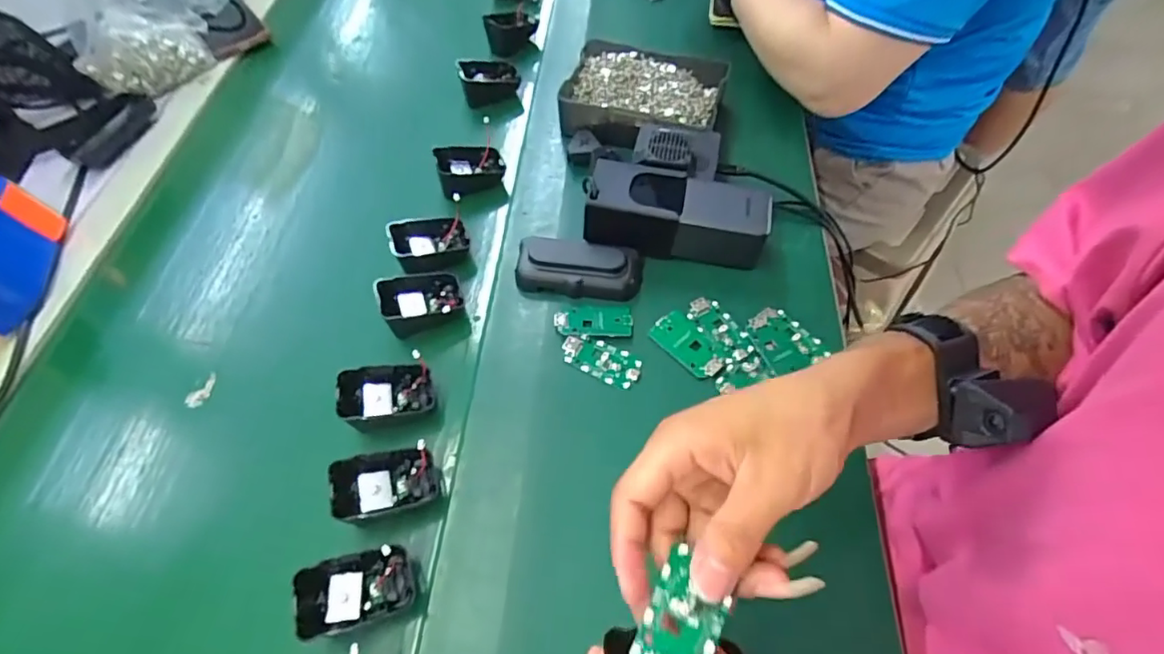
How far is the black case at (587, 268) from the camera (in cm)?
49.0
